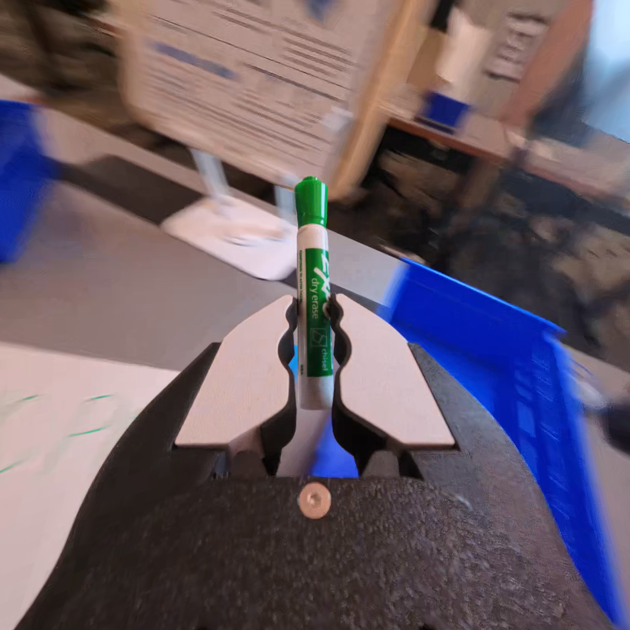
Prompt: The green marker located at (x=313, y=293) is less than 20 cm from camera, true?
Response: yes

Prompt: please estimate depth for the spot at (x=507, y=324)
(in cm)
Response: 35.6

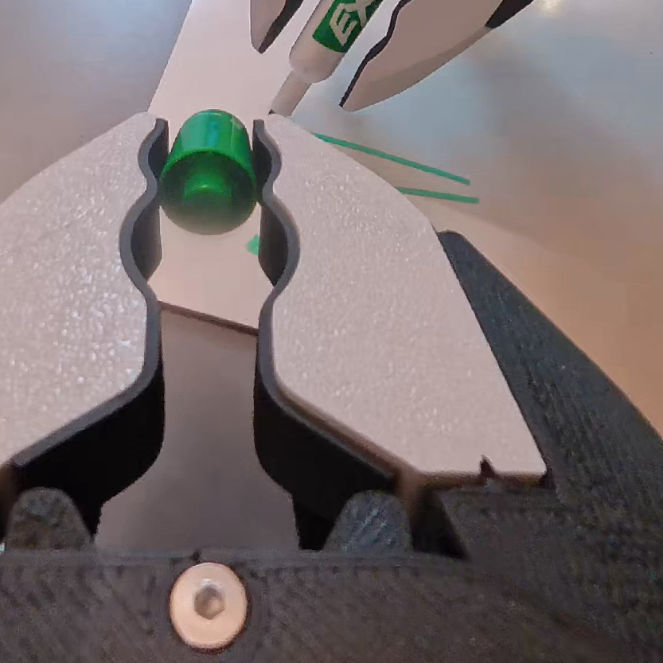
Prompt: The green cap located at (x=205, y=176) is less than 4.6 cm from camera, true?
Response: no

Prompt: please estimate depth for the spot at (x=250, y=263)
(in cm)
Response: 20.6

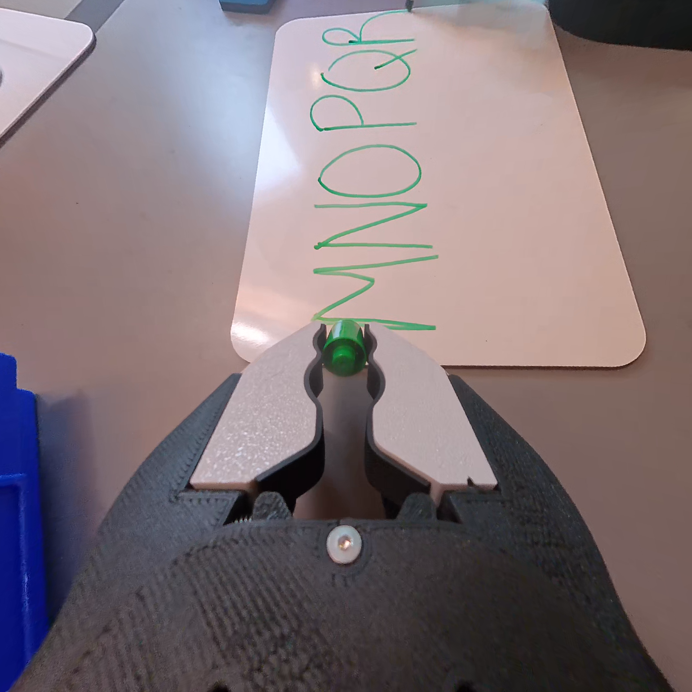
Prompt: The spot at (x=668, y=72) is less than 10 cm from camera, true?
Response: no

Prompt: please estimate depth for the green marker cap located at (x=342, y=350)
(in cm)
Response: 11.3

